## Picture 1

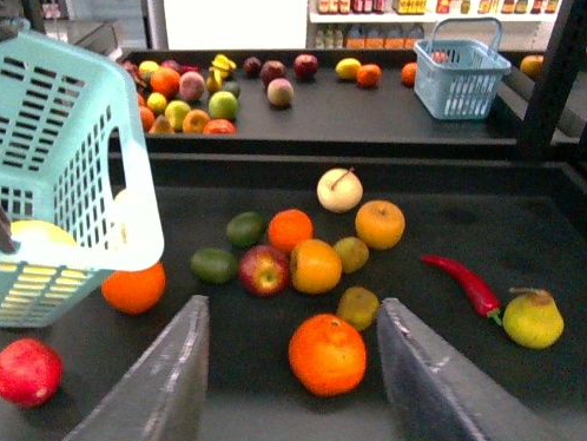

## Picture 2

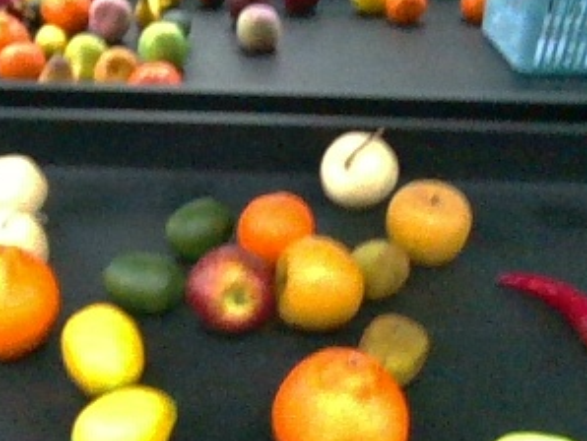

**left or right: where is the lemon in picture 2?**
Left.

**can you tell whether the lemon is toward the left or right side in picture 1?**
Right.

